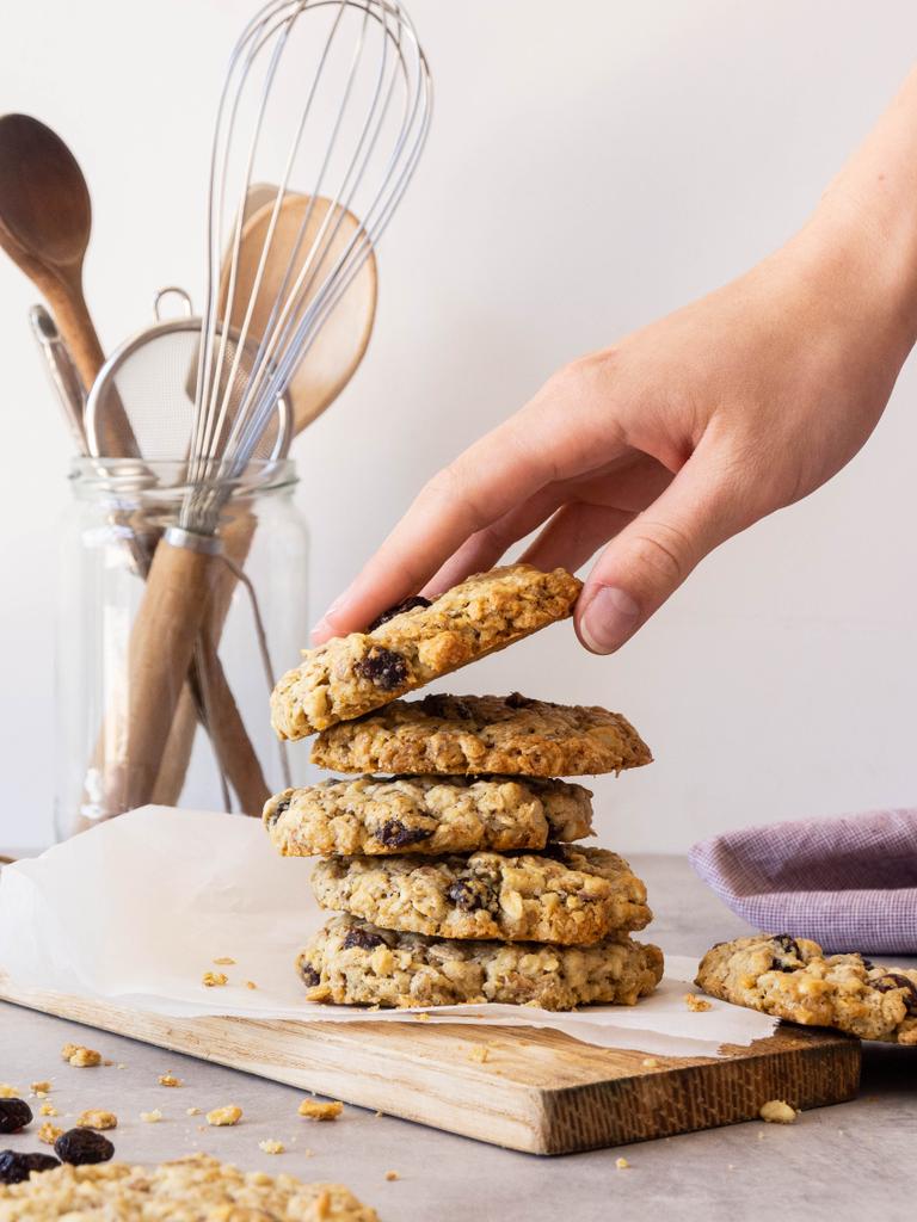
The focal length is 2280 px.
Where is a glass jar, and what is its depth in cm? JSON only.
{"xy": [220, 667], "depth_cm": 85.2}
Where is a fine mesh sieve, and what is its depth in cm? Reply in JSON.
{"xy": [171, 390], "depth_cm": 86.4}
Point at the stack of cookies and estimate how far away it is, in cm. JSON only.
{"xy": [459, 818], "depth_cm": 64.6}
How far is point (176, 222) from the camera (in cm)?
97.5
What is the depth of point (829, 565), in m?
0.98
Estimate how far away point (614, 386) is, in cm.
67.7
